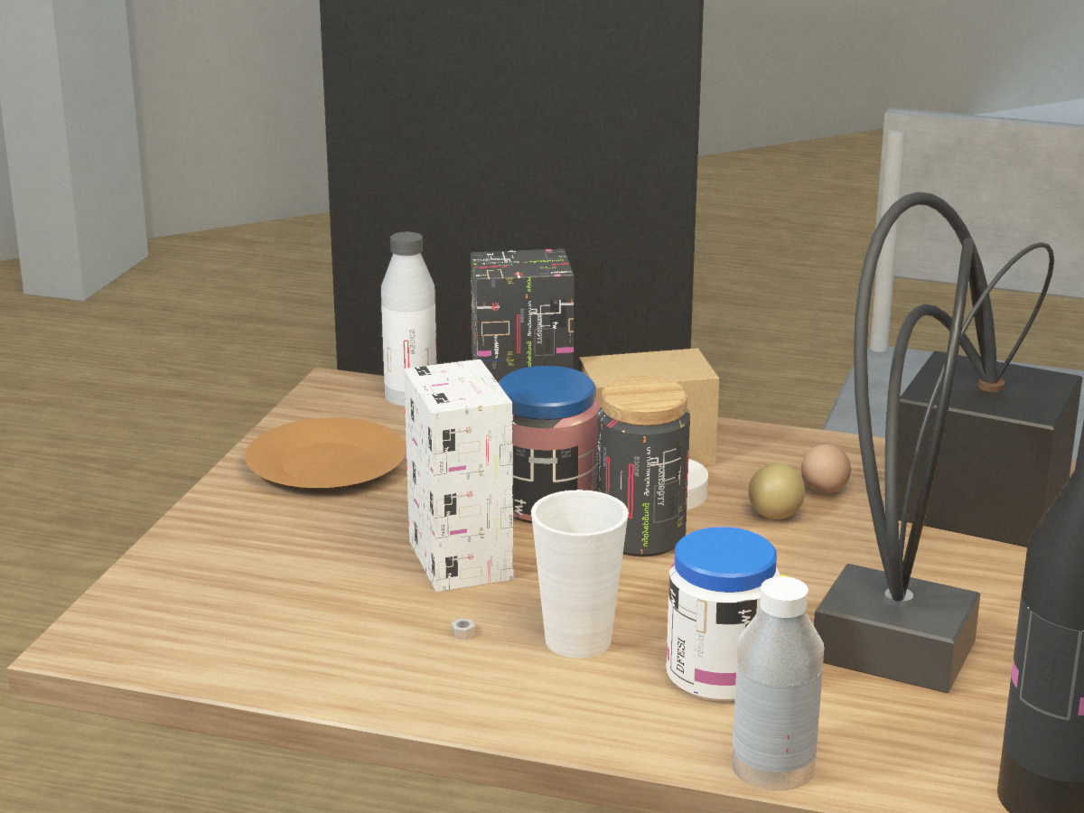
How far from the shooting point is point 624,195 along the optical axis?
3.547m

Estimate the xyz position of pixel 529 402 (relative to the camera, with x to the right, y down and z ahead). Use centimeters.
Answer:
(-1.0, -0.3, 153.4)

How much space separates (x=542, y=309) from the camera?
1.635m

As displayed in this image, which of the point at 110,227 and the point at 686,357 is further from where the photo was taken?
the point at 110,227

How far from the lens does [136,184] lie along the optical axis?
461.7 centimetres

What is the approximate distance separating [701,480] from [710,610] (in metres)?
0.321

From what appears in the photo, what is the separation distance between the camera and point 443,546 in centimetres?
146.1

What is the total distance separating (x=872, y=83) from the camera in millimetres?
5690

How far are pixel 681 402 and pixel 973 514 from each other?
0.888 ft

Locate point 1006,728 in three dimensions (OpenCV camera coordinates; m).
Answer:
(0.300, 0.208, 1.213)

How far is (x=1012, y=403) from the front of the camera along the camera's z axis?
5.034ft

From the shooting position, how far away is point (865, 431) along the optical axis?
4.466ft

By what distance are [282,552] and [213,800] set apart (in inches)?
49.26

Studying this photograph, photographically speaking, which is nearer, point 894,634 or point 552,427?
point 894,634

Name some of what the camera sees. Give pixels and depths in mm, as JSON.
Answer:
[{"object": "bottle", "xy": [406, 313], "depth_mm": 1756}]

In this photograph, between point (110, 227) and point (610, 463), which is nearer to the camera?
point (610, 463)

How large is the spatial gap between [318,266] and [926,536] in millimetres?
3257

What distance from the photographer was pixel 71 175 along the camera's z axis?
4314mm
